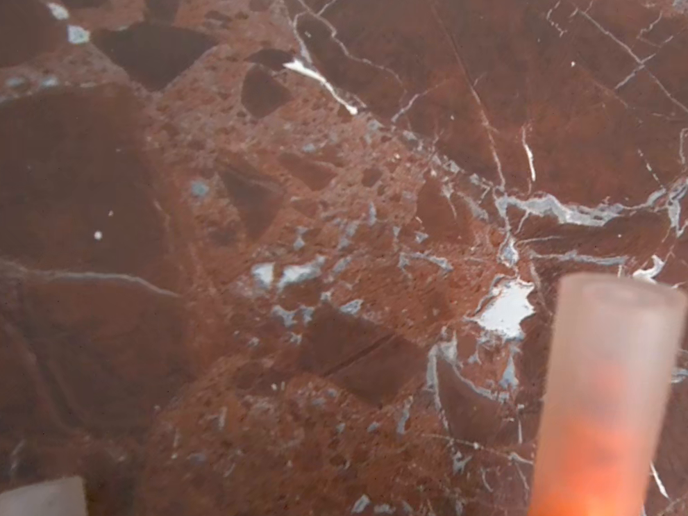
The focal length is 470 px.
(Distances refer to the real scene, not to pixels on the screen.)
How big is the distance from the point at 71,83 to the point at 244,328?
8.5 cm

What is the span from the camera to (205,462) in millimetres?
123

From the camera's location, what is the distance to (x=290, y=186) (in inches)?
5.98

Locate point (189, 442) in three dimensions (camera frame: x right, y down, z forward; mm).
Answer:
(-36, 43, 125)

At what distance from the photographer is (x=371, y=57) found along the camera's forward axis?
0.171 metres

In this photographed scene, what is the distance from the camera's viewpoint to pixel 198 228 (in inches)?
5.79

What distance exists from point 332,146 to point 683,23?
16.3cm

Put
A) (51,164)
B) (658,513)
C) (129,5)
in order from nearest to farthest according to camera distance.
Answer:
(658,513)
(51,164)
(129,5)

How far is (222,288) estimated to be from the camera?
0.460 feet

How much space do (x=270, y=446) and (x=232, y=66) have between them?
0.111m

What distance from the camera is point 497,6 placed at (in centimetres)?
18.2

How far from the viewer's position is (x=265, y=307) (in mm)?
138

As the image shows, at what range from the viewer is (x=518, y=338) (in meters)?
0.132

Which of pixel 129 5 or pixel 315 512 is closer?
pixel 315 512

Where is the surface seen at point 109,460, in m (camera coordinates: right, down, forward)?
(-0.053, 0.045, 0.125)

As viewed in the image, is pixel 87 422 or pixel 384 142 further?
pixel 384 142

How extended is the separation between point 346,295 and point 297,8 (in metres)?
0.098

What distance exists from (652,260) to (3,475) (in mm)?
185

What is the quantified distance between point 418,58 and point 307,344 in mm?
102

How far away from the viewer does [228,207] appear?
149 millimetres

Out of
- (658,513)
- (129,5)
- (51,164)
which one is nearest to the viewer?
(658,513)

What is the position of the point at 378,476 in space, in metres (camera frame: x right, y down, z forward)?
(0.009, 0.053, 0.120)

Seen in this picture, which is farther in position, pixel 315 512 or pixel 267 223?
pixel 267 223
